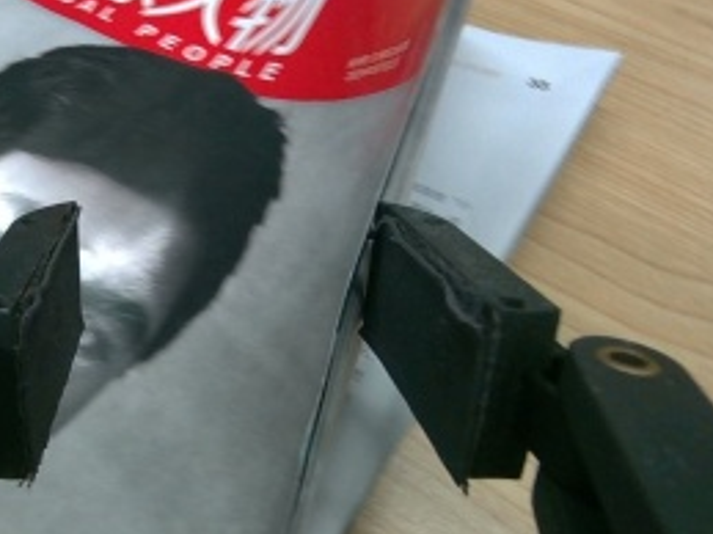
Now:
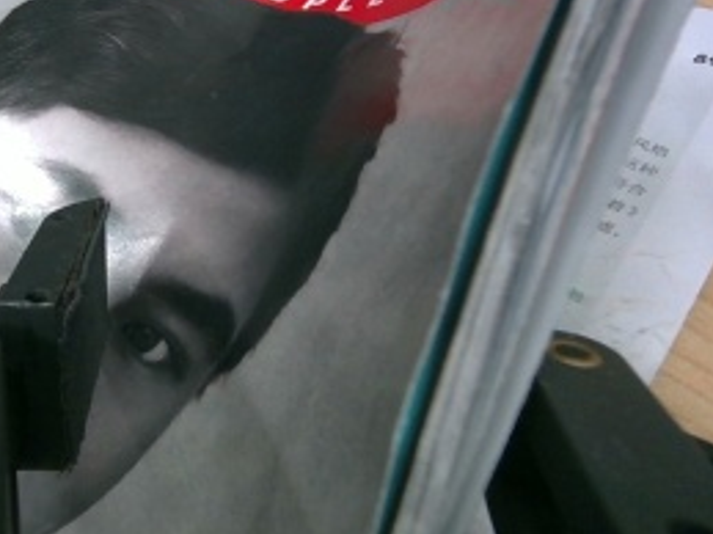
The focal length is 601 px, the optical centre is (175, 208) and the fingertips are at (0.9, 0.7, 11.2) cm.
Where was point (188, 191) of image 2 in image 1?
[113, 214]
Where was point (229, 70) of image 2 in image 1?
[151, 116]
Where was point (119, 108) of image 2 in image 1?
[61, 150]
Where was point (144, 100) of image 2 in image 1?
[81, 143]
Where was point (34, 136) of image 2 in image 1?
out of view
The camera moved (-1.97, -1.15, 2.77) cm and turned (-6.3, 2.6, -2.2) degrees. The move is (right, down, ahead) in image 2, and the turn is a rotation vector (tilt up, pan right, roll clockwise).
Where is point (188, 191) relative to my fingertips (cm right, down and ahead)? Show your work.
Match in image 1: (113, 214)
Lens distortion: small
With the camera's turn undone = (113, 214) rotated by (6.3, -2.6, 2.2) degrees = (86, 145)
Parallax in x = 86 - 188 = -102 px
Pixels from centre = 86 - 175 = -89 px
Depth = (focal length · move right - pixels from centre · move ahead) / parallax = (601 · (-1.97) - (-89) · 2.77) / (-102) = (-1183.97 - (-246.53)) / (-102) = -937.44 / (-102) = 9.2 cm
Right of the camera = (x - centre x) · depth / focal length = (188 - 175) · 9.2 / 601 = 0.2 cm
Down from the camera = (y - centre y) · depth / focal length = (191 - 208) · 9.2 / 601 = -0.3 cm
Offset = (right, down, depth) - fingertips = (0.2, -0.3, 9.2) - (0.9, 0.7, 11.2) = (-0.7, -1.0, -2.0) cm
Between the fingers? maybe
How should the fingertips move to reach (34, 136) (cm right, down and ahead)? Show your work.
Match in image 1: out of view, so can't triangulate
Estimated depth ≈ 11.5 cm
Right of the camera = (x - centre x) · depth / focal length = (34 - 175) · 11.5 / 601 = -2.7 cm
Down from the camera = (y - centre y) · depth / focal length = (136 - 208) · 11.5 / 601 = -1.4 cm
Offset = (right, down, depth) - fingertips = (-2.7, -1.4, 11.5) - (0.9, 0.7, 11.2) = (-3.6, -2.1, 0.3) cm
Between the fingers? no
